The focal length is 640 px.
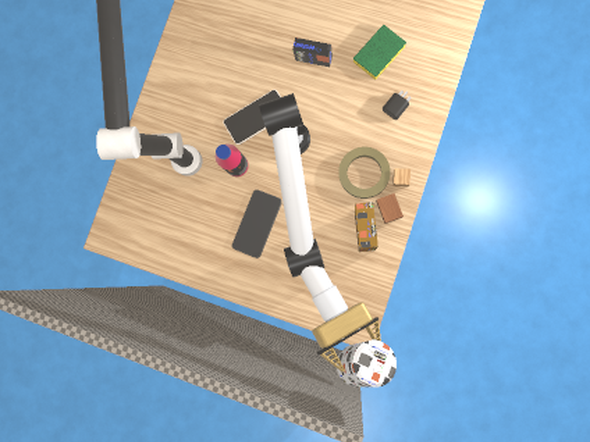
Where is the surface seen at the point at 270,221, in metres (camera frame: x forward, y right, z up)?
(1.458, -0.055, -0.002)

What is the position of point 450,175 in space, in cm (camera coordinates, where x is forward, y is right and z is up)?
(222.8, 53.4, 15.6)

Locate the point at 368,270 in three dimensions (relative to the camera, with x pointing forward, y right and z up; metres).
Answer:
(1.437, 0.162, -0.109)

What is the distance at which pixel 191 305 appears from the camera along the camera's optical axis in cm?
201.6

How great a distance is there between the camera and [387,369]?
1.11 meters

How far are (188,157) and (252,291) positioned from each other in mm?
333

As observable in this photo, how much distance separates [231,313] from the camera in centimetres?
216.8

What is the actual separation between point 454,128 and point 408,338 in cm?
73.8

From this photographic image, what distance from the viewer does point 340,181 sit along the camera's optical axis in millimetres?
1447

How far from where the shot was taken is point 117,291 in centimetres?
175.9

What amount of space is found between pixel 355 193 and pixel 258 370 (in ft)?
1.43

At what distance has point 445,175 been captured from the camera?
7.314 feet

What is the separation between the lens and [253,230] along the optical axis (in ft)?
4.79

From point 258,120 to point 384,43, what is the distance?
13.25 inches

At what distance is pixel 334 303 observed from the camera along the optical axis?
1.17m

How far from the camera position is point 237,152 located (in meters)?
1.36

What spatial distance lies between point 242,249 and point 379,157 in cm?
36.9

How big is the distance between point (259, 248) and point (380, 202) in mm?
289
